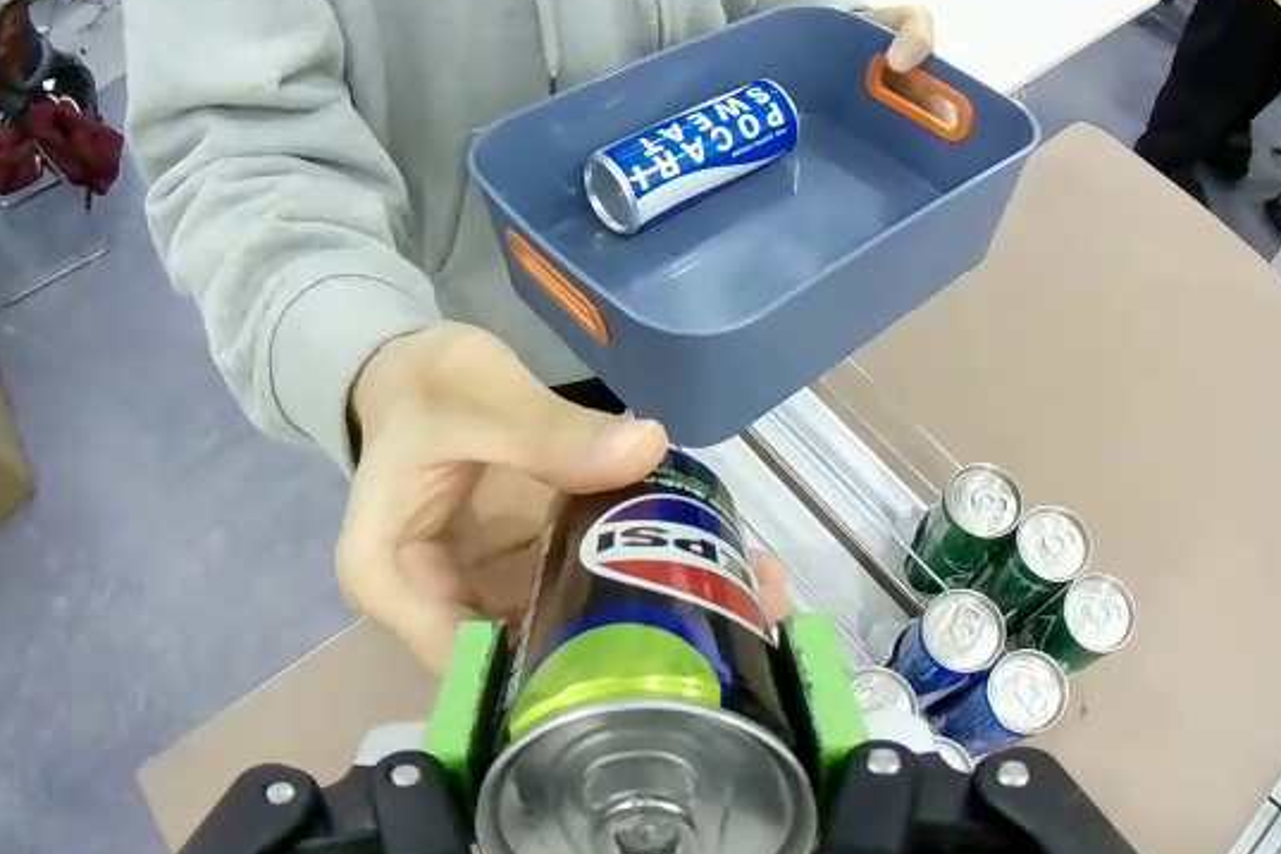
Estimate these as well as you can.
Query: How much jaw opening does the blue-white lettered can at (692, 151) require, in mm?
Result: 51
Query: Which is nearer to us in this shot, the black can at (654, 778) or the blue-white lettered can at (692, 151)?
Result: black can
